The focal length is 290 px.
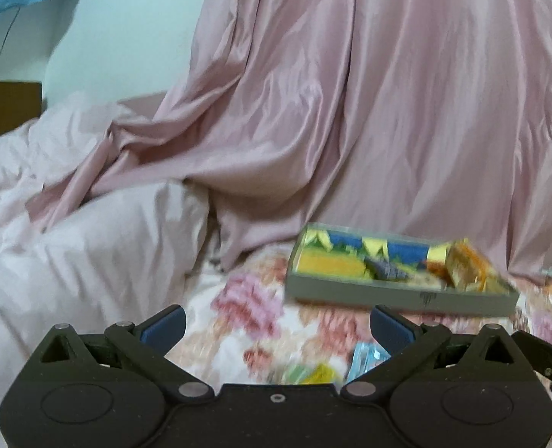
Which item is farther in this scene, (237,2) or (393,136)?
(393,136)

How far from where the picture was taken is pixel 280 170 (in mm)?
469

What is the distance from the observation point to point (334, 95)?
0.52m

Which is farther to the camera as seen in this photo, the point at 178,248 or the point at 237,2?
the point at 237,2

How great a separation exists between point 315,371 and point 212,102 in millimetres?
486

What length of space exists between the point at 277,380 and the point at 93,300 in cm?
21.5

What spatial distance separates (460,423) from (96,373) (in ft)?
0.28

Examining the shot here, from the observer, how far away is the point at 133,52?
740 millimetres

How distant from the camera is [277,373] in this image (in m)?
0.30

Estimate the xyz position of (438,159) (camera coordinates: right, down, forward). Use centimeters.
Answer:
(36.7, -15.0, 56.1)

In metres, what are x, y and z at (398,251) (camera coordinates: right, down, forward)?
(0.249, 0.054, 0.541)

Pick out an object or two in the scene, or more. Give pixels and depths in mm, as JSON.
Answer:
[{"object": "orange snack packet", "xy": [466, 268], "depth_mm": 344}, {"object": "dark blue packet", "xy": [386, 269], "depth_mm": 393}, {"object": "floral bedspread", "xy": [275, 319], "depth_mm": 379}, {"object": "snack tray", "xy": [389, 294], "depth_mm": 320}]

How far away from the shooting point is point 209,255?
1.648 feet

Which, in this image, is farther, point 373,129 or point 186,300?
point 373,129

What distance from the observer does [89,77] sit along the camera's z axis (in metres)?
0.79

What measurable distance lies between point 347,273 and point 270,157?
8.67 inches

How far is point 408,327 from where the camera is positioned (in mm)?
99

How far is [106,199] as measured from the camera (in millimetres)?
295
